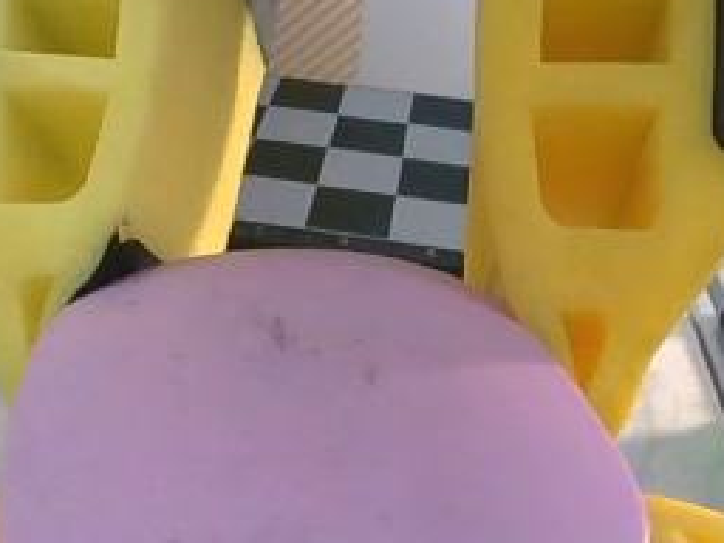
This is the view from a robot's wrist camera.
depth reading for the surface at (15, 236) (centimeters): 9.6
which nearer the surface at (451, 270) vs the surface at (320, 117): surface at (451, 270)
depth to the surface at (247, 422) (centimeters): 7.5
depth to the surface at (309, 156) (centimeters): 57.6
